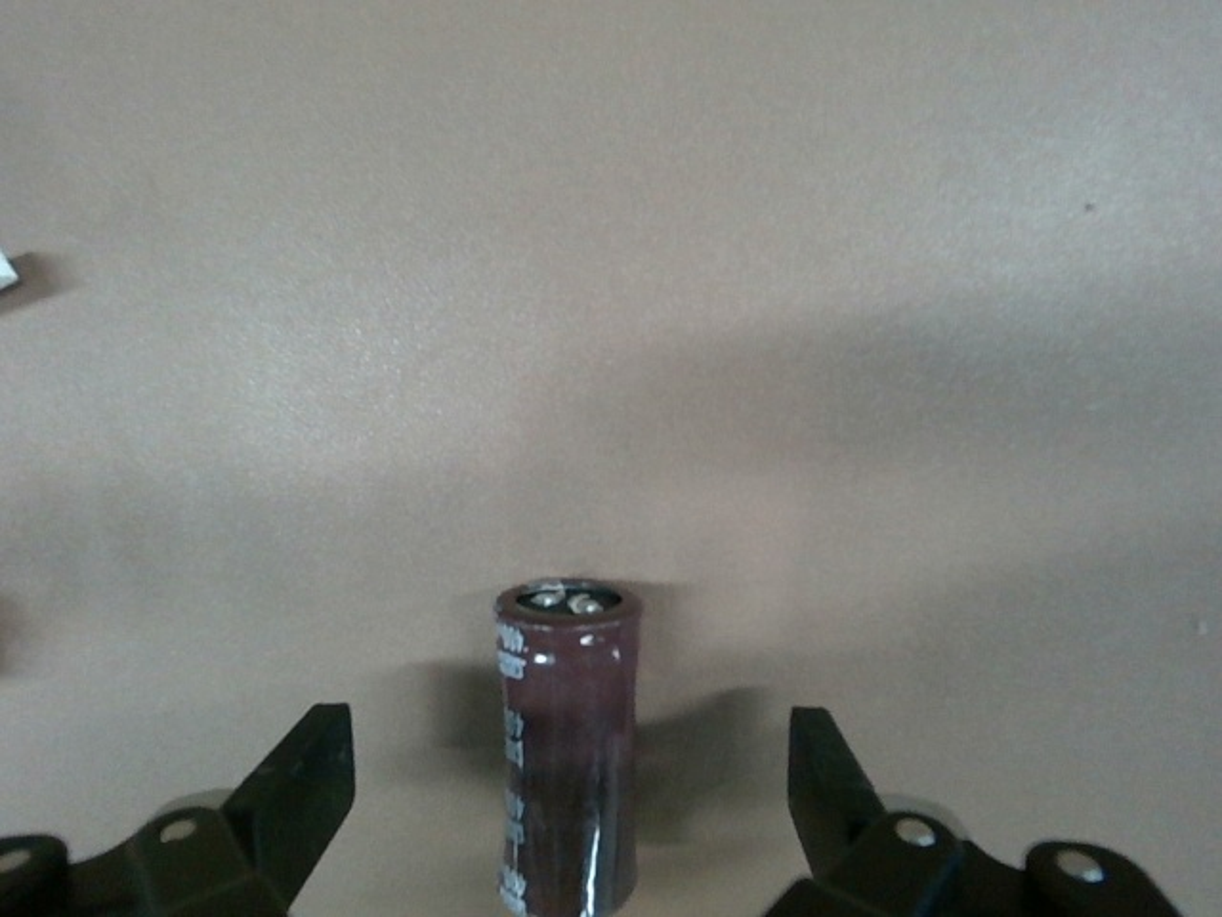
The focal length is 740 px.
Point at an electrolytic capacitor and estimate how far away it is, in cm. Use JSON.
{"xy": [566, 631], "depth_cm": 13.6}
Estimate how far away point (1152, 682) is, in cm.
15.7
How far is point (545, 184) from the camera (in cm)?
15.5
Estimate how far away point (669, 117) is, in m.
0.151
